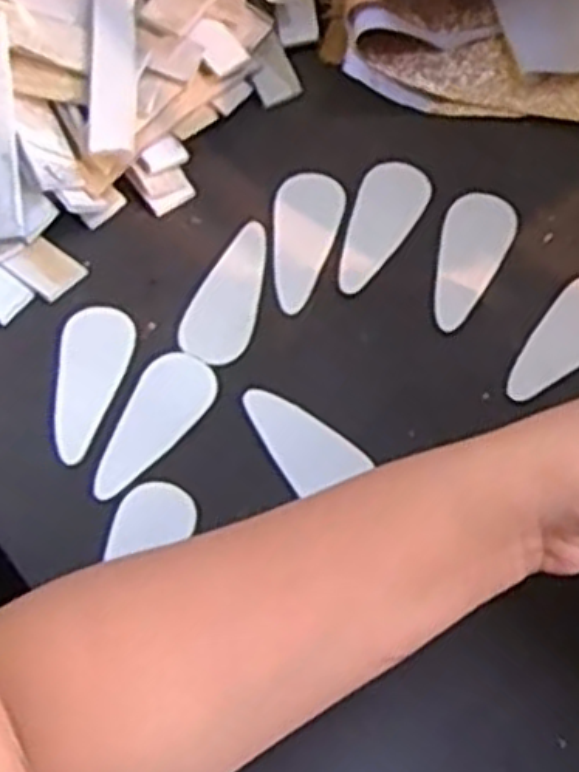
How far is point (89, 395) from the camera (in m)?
0.43
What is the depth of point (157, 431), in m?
0.42
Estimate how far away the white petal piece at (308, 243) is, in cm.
45.6
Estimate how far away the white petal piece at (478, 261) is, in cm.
45.0
